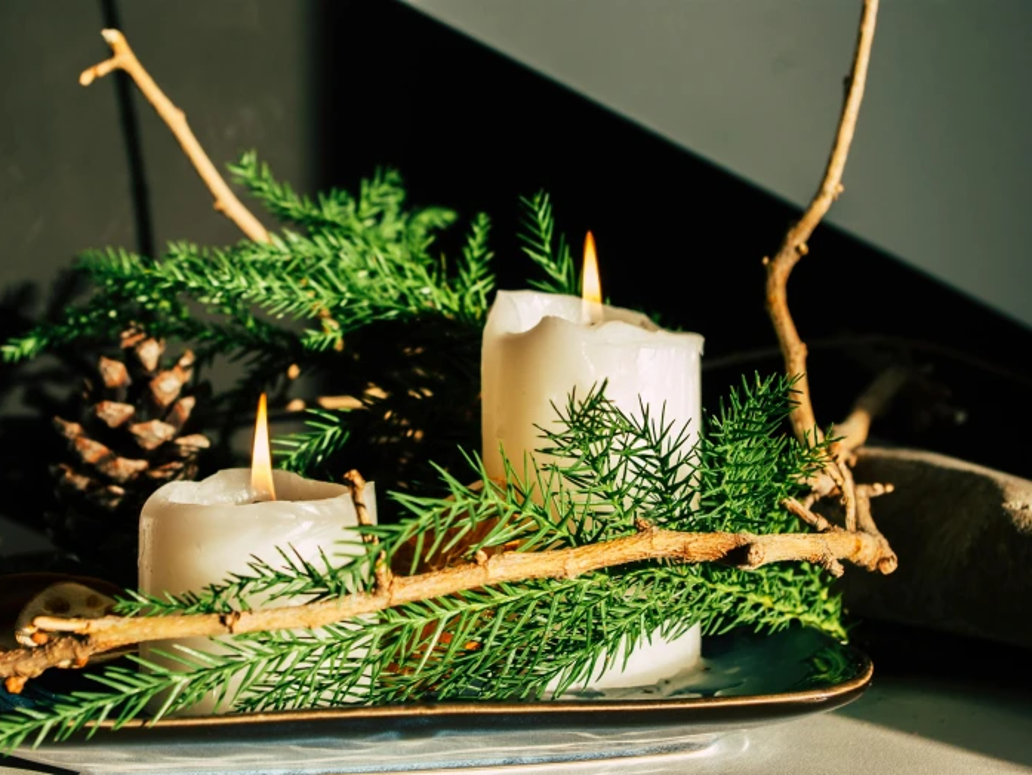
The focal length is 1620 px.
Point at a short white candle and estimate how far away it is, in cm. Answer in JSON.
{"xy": [582, 362], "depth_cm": 49.5}
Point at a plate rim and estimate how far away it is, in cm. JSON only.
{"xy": [452, 706], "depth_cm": 44.0}
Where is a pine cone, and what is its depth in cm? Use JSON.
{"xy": [123, 451], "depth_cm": 63.4}
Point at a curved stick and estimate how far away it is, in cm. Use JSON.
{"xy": [178, 131], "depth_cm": 62.3}
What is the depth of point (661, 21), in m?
0.70
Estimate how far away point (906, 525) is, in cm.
59.9
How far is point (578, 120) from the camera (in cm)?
72.5
